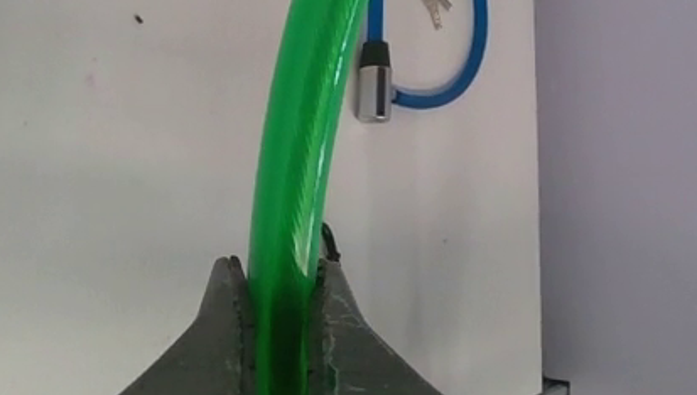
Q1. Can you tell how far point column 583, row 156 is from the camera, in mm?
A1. 847

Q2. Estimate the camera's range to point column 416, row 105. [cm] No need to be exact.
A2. 61

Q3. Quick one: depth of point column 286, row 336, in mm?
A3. 100

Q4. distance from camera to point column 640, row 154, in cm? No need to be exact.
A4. 81

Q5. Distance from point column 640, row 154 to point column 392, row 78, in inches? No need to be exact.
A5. 14

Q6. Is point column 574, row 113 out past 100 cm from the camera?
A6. no

